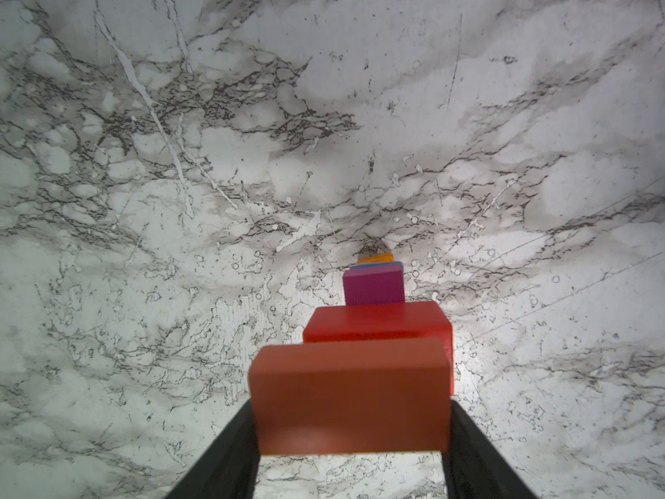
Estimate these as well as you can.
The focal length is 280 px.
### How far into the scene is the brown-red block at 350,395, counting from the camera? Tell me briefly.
The estimated depth of the brown-red block at 350,395 from the camera is 81mm.

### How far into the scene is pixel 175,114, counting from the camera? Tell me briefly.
The estimated depth of pixel 175,114 from the camera is 232mm.

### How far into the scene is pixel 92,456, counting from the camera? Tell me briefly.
The estimated depth of pixel 92,456 from the camera is 300mm.

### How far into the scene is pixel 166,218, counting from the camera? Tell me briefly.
The estimated depth of pixel 166,218 from the camera is 247mm.

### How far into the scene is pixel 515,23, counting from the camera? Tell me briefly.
The estimated depth of pixel 515,23 from the camera is 186mm.

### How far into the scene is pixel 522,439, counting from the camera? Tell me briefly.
The estimated depth of pixel 522,439 from the camera is 229mm.

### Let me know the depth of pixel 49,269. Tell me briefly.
The estimated depth of pixel 49,269 from the camera is 272mm.

